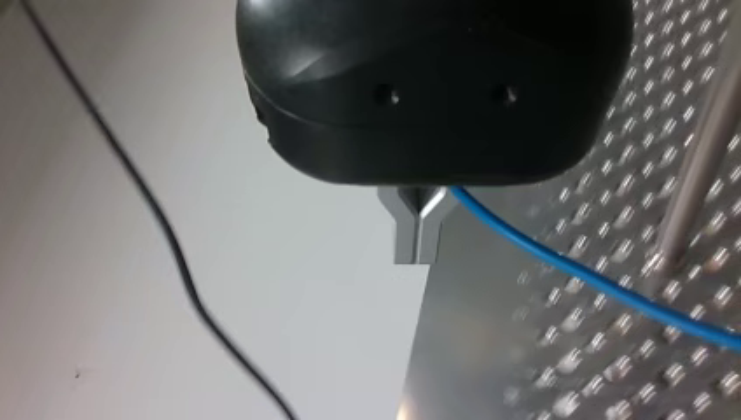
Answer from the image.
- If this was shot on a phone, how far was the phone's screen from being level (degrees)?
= 37
